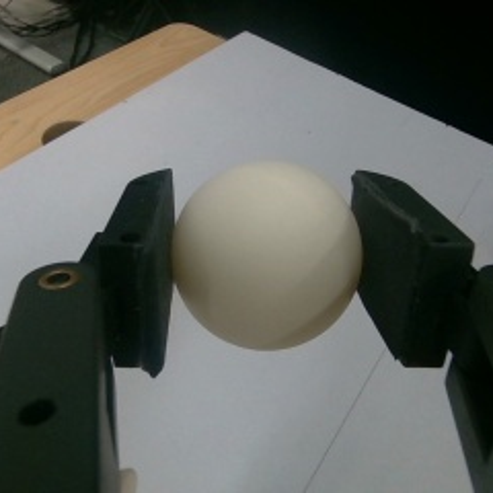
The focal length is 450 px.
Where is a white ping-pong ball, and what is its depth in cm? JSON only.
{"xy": [266, 253], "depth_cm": 9.7}
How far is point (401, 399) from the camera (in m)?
0.258
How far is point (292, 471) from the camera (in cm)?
22.7
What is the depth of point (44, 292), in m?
0.073
